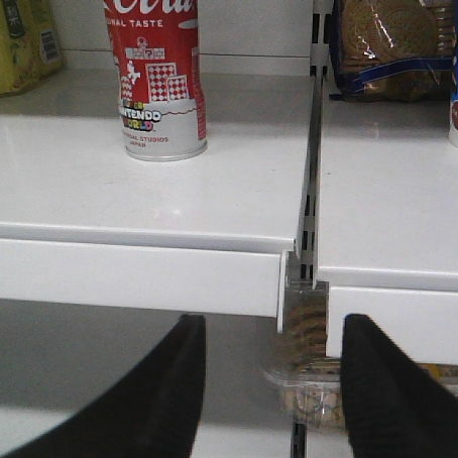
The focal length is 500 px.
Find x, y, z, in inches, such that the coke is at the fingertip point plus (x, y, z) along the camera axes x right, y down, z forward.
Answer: (-2.6, -4.3, 6.5)
